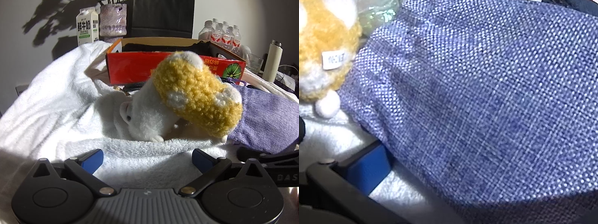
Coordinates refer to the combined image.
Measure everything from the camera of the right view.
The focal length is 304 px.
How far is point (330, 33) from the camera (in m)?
0.122
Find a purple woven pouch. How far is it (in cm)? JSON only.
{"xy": [512, 80], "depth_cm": 10.8}
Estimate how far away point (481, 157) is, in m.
0.105
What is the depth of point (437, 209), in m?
0.121
